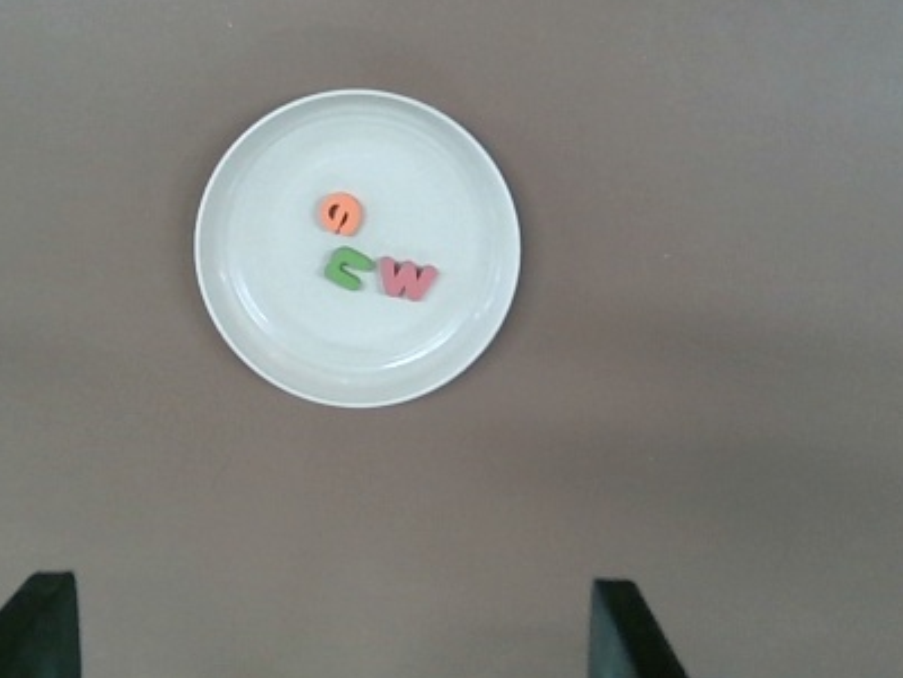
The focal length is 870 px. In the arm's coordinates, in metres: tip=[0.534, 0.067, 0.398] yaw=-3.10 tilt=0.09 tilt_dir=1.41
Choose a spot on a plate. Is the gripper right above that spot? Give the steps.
Plate: at (345, 334)
Spot straight below the gripper: (387, 246)
Gap right in the image: about -0.028 m
Gap up in the image: about -0.058 m
Image right, in the arm's axes = (cos(yaw), sin(yaw)) = (cos(-3.10), sin(-3.10)) = (-0.999, -0.042)
Image up, in the arm's axes = (-sin(yaw), cos(yaw)) = (0.042, -0.999)
Move = gap right * image right + gap up * image up = -0.028 * (-0.999, -0.042) + (-0.058) * (0.042, -0.999) = (0.026, 0.059) m
Target = tip + move = (0.534, 0.067) + (0.026, 0.059) = (0.560, 0.126) m
Length of the move = sqrt(0.026^2 + 0.059^2) = 0.064 m
Lined up (within 0.02 m)? 0.064 >= 0.02, so no
